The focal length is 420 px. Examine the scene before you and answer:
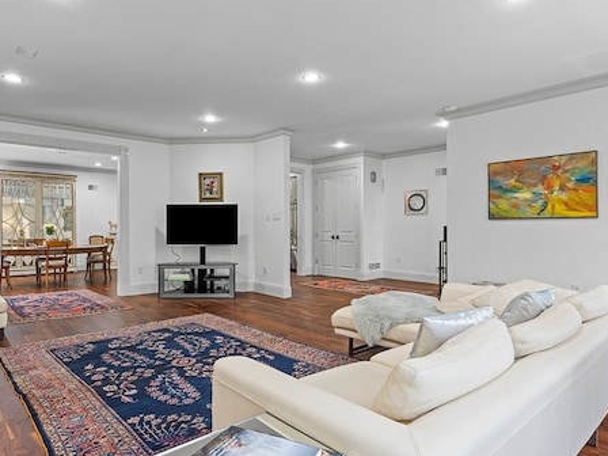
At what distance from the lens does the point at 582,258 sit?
172 inches

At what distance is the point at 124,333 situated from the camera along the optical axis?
410 centimetres

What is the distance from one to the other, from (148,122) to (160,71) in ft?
6.78

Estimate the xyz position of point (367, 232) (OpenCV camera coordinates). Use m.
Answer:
(1.26, 0.09, 8.49)

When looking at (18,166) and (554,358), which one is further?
(18,166)

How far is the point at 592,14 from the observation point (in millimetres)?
2999

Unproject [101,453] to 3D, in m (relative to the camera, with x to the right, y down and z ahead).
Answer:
(-0.98, 1.09, 1.96)

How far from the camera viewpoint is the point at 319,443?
1116 mm

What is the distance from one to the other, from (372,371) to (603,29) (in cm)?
313

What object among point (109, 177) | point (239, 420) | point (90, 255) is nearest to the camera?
point (239, 420)

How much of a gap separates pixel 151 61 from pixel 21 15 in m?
1.05

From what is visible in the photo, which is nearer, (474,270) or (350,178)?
(474,270)

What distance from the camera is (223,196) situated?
6999 millimetres

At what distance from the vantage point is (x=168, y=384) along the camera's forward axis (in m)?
2.81

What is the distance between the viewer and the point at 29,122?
5505mm

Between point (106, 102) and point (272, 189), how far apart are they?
8.91 ft

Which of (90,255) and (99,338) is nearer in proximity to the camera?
(99,338)

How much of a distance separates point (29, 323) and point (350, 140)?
5.43m

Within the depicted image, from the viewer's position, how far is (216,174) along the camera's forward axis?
6.95 metres

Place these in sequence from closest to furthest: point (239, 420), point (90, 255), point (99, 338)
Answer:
1. point (239, 420)
2. point (99, 338)
3. point (90, 255)

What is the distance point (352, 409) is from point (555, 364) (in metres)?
0.84

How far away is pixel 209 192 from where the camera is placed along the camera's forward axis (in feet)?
22.8

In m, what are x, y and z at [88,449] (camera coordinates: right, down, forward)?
(-1.06, 1.09, 1.99)
